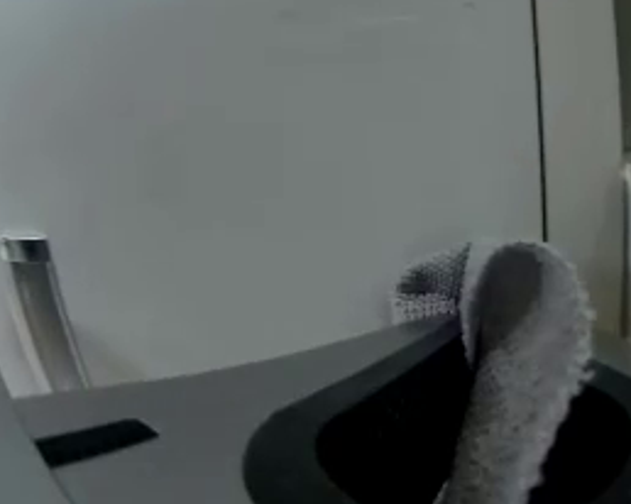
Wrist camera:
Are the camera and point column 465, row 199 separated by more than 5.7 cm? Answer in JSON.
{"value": true}
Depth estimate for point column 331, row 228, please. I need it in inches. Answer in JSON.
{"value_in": 4.9}
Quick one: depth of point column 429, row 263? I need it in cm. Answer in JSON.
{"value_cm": 11.5}
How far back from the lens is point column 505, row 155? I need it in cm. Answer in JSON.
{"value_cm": 10.0}
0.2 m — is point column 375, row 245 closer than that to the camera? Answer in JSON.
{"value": true}
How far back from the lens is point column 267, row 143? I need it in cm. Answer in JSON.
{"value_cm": 12.1}
